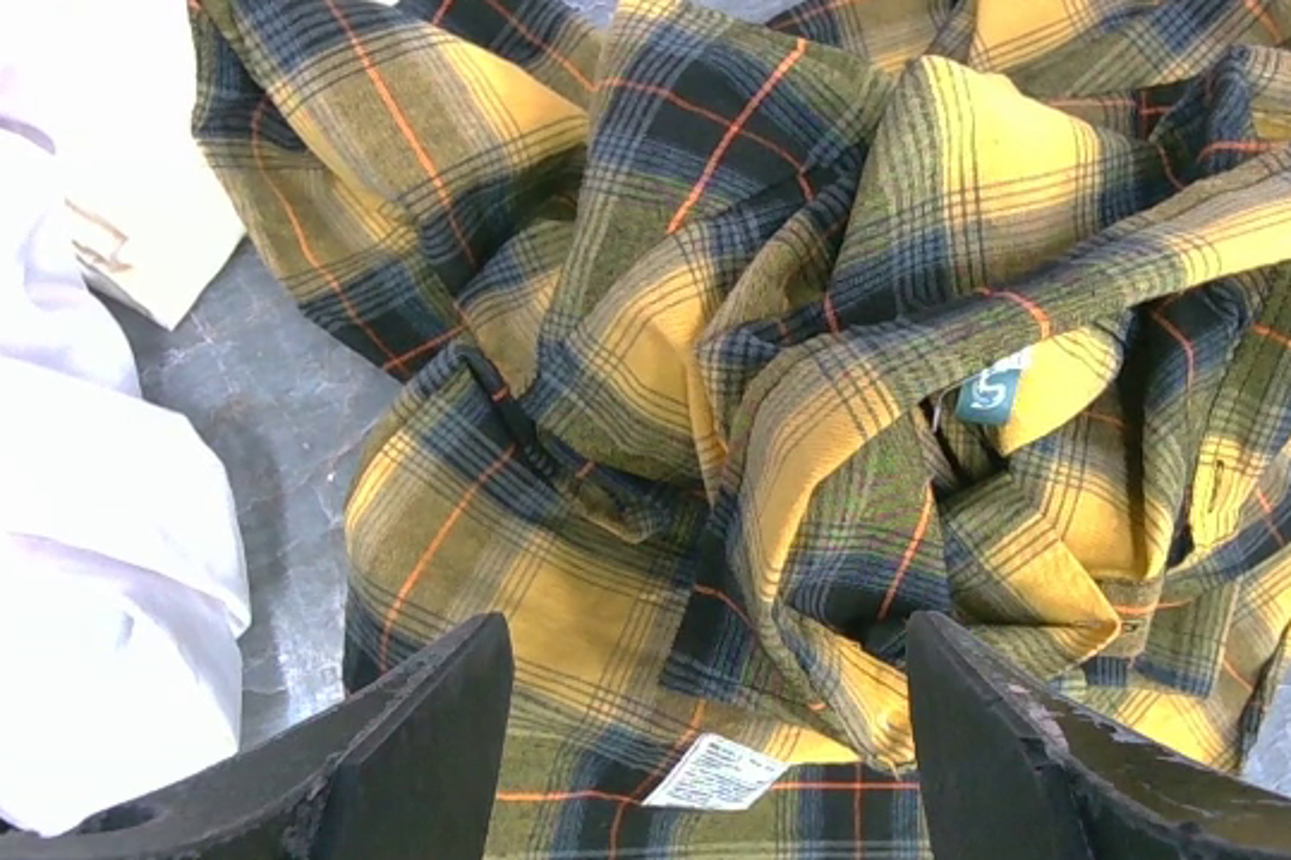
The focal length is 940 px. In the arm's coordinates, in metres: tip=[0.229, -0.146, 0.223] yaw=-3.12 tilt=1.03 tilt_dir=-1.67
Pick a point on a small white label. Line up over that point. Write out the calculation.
Small white label: at (717, 777)
Going straight down, the gripper lands at: (609, 635)
Offset right in the picture ≈ 0.036 m
Offset up in the picture ≈ -0.047 m
Picture right, in the arm's axes = (cos(yaw), sin(yaw)) = (cos(-3.12), sin(-3.12)) = (-1.000, -0.022)
Picture up, in the arm's axes = (-sin(yaw), cos(yaw)) = (0.022, -1.000)
Move = offset right * picture right + offset up * picture up = 0.036 * (-1.000, -0.022) + (-0.047) * (0.022, -1.000) = (-0.037, 0.046) m
New position = tip + move = (0.229, -0.146) + (-0.037, 0.046) = (0.192, -0.100) m
Length of the move = sqrt((-0.037)^2 + 0.046^2) = 0.059 m
Lined up before the move (within 0.02 m)? 0.059 >= 0.02, so no
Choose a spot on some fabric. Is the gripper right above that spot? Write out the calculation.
Fabric: at (686, 267)
Going straight down, the gripper lands at: (609, 635)
Offset right in the picture ≈ 0.011 m
Offset up in the picture ≈ 0.095 m
Picture right, in the arm's axes = (cos(yaw), sin(yaw)) = (cos(-3.12), sin(-3.12)) = (-1.000, -0.022)
Picture up, in the arm's axes = (-sin(yaw), cos(yaw)) = (0.022, -1.000)
Move = offset right * picture right + offset up * picture up = 0.011 * (-1.000, -0.022) + 0.095 * (0.022, -1.000) = (-0.009, -0.095) m
New position = tip + move = (0.229, -0.146) + (-0.009, -0.095) = (0.220, -0.241) m
Length of the move = sqrt((-0.009)^2 + (-0.095)^2) = 0.095 m
Lined up (within 0.02 m)? 0.095 >= 0.02, so no
